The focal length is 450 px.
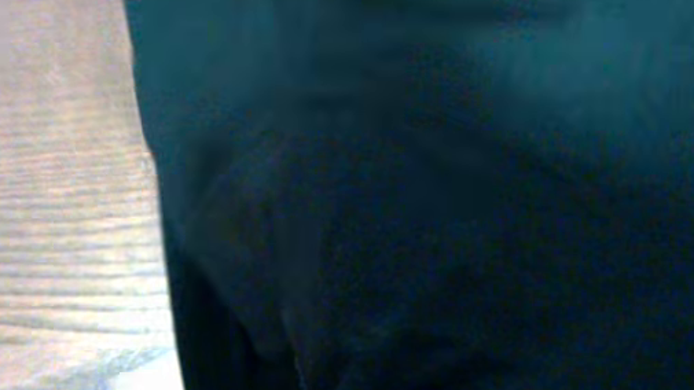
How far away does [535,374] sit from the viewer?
0.180m

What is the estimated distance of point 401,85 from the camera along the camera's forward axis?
0.189 metres

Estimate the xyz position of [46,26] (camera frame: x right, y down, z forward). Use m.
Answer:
(-0.132, -0.074, 0.188)

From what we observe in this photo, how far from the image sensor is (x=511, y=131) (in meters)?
0.186

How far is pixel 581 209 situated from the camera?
0.606ft

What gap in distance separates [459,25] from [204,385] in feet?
0.608

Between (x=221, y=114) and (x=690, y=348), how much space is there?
209mm

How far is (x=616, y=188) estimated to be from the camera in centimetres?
18.4

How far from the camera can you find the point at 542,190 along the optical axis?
0.609ft

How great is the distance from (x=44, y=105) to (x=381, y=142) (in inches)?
5.84

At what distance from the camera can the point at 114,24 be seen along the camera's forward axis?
189mm

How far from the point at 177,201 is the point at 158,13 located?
82mm

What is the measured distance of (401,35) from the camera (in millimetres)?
189

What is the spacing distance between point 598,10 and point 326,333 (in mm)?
170

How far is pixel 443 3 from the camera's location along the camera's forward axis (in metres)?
0.187

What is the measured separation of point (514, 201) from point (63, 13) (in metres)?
0.209

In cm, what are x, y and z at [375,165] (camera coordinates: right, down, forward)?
(1.2, -1.2, 18.8)

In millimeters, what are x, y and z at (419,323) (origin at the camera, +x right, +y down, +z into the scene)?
(29, 53, 183)
